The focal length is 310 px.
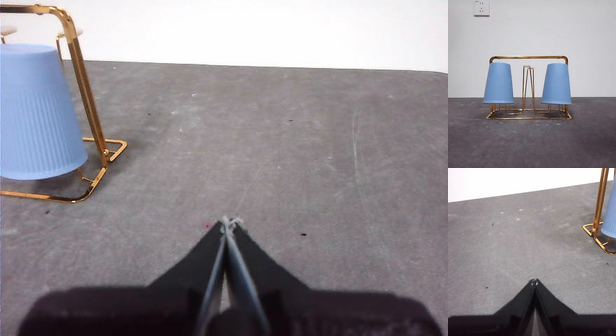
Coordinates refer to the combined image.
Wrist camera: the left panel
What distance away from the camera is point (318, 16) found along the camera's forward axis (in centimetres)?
66.1

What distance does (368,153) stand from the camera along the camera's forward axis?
405mm

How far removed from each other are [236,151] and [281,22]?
0.403 m

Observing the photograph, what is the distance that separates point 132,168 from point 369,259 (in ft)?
0.879

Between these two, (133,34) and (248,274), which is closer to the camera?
(248,274)

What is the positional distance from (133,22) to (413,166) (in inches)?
24.36

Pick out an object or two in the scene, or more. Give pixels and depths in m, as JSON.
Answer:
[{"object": "rack", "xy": [99, 131], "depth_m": 0.352}]

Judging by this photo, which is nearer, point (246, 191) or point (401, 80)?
point (246, 191)

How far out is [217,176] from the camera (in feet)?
1.186

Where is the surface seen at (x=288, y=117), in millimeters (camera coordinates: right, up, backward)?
(92, 79, -497)

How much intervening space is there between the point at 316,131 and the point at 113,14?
0.524 m

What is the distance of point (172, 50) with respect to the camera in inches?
28.36

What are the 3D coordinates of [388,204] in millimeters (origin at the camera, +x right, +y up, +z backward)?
(161, -38, -323)

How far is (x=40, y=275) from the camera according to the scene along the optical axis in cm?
24.7

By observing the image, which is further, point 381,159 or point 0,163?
point 381,159

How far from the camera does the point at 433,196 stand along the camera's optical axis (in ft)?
1.098

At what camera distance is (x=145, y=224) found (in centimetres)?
29.6

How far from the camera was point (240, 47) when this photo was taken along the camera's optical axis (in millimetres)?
707
